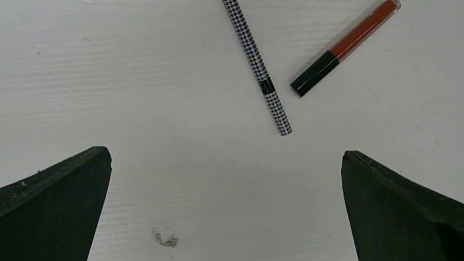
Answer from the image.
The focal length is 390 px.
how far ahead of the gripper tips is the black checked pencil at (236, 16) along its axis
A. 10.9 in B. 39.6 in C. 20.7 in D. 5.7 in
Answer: D.
